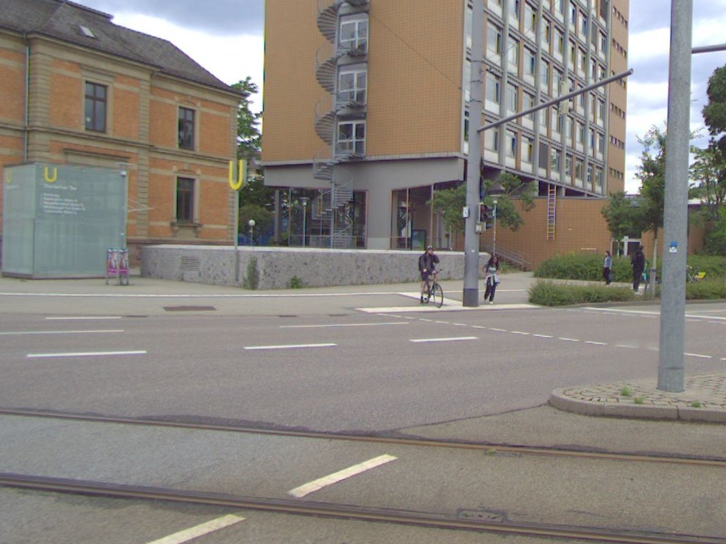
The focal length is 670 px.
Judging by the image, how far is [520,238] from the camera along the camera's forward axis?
4632cm

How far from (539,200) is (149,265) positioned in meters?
26.9

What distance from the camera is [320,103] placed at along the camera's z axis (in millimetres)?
51260

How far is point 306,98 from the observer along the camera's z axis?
5212cm

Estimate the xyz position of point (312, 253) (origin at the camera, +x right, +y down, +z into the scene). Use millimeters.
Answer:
(-1840, -688, 25960)

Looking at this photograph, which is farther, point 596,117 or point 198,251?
point 596,117

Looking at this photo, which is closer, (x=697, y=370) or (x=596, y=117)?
(x=697, y=370)

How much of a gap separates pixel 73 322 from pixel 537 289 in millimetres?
13989

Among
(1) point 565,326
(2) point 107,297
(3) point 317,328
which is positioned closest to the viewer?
(3) point 317,328

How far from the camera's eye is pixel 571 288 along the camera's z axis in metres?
22.3

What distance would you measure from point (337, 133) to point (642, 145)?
30.3 m

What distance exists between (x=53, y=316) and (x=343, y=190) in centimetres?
3444

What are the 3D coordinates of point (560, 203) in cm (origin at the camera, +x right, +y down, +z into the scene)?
(1363, -454, 4468)

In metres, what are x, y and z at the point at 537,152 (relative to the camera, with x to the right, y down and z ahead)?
(15.21, -10.07, 56.62)

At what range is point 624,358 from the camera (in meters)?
9.25

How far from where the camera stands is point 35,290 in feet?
65.6

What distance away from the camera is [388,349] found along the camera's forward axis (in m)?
10.3

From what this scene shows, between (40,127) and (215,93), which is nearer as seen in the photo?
(40,127)

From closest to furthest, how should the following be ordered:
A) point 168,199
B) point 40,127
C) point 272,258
point 272,258
point 40,127
point 168,199

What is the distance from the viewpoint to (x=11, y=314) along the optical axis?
48.9 feet

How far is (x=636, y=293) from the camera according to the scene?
23604 millimetres

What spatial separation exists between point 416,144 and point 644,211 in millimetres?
24375

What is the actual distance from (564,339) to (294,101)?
44.5m
